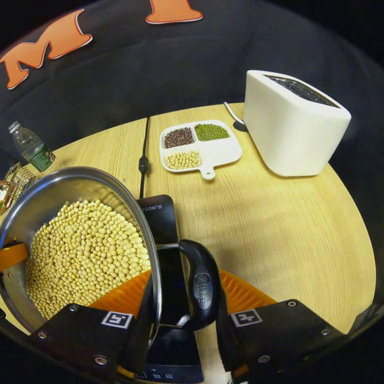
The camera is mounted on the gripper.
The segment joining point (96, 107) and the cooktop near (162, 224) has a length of 48 cm.
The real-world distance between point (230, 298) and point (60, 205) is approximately 24 cm.
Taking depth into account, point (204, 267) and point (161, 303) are 4 cm apart.
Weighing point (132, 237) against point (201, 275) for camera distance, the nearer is point (201, 275).
